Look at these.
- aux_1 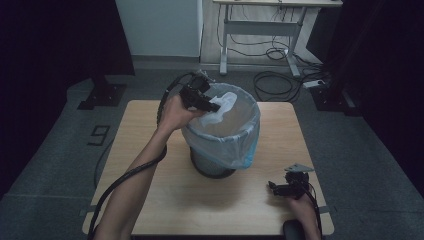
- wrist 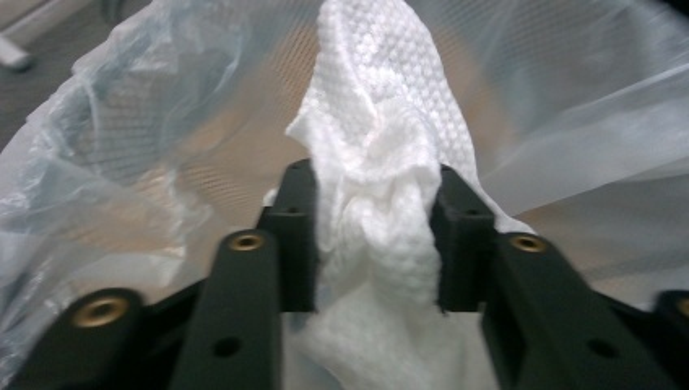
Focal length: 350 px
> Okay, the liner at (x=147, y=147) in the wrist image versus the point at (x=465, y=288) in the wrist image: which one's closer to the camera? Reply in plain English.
It's the point at (x=465, y=288) in the wrist image.
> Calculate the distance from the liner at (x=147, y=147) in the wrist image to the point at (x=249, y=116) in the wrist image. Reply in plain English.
About 5.2 cm.
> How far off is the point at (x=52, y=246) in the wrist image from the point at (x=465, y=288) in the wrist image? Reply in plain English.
About 10.1 cm apart.
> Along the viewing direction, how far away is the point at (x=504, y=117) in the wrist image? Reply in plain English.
Roughly 17.4 cm.
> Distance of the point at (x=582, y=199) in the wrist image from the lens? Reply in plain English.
Around 15.5 cm.
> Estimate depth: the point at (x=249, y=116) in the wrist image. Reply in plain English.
Roughly 16.1 cm from the viewpoint.
